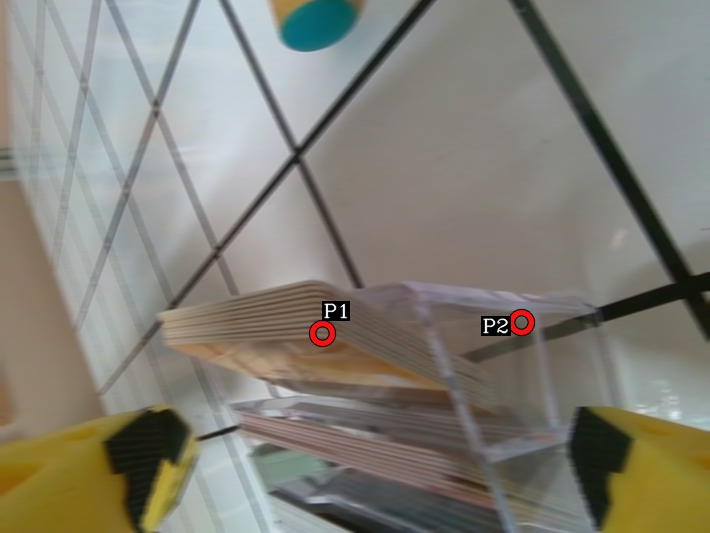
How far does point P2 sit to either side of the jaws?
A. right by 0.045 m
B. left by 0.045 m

A

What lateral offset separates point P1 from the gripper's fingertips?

left by 0.008 m

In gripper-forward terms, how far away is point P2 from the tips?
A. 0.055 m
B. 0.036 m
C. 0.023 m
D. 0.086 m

B

